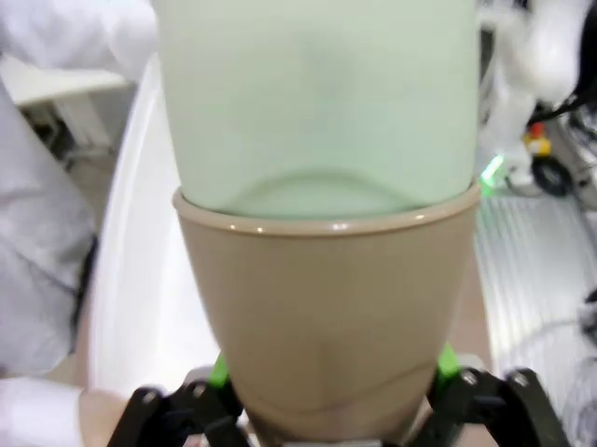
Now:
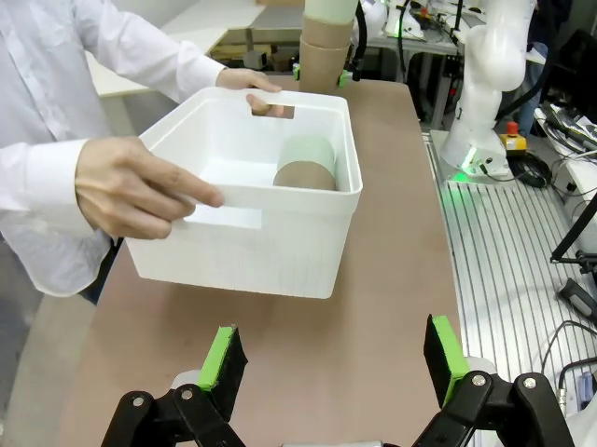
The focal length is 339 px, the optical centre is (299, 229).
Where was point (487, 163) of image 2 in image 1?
[510, 172]
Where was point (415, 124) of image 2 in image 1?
hidden
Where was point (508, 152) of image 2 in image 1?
[529, 156]
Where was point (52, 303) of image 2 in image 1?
hidden
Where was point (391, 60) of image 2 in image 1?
hidden
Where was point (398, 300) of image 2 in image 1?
hidden
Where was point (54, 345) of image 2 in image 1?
hidden
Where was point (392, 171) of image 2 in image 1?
hidden
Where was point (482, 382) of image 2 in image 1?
on the gripper
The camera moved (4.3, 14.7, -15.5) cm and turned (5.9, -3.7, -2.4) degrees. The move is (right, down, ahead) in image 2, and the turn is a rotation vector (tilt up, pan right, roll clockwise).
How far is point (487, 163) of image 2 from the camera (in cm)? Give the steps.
Same point in image 1: (510, 172)
Lens distortion: too large to triangulate
Depth: about 86.6 cm
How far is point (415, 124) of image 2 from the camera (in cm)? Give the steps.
Same point in image 1: hidden, so can't triangulate
Depth: about 81.6 cm
